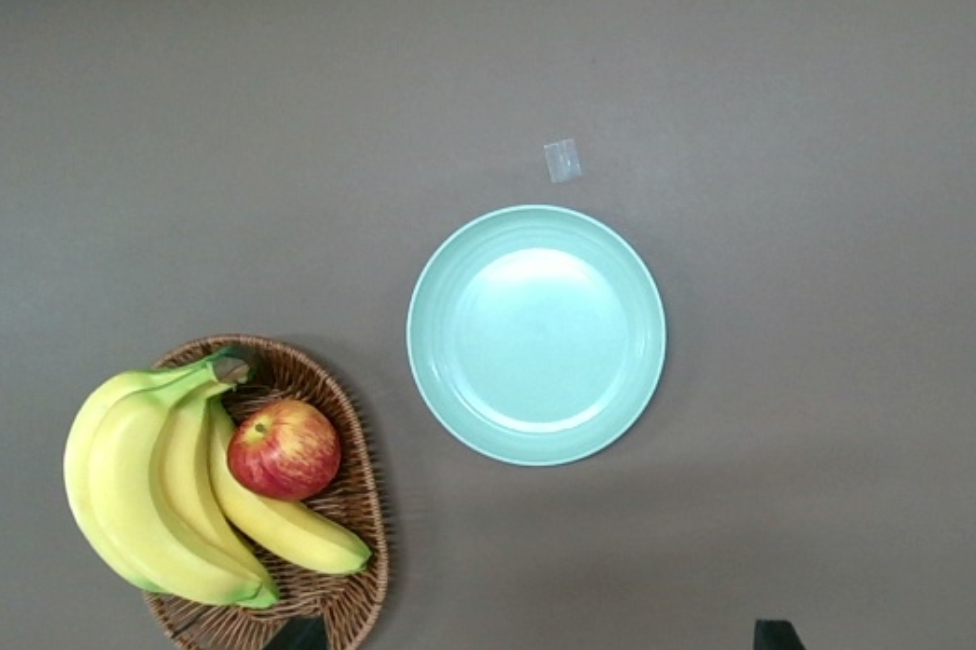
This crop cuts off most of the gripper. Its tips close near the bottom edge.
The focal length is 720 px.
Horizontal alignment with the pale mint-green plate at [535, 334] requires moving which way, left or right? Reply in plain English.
Left for the pale mint-green plate.
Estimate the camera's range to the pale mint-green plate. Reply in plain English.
Approximately 56.7 centimetres.
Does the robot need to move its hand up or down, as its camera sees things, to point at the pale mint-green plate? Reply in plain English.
Should be up.
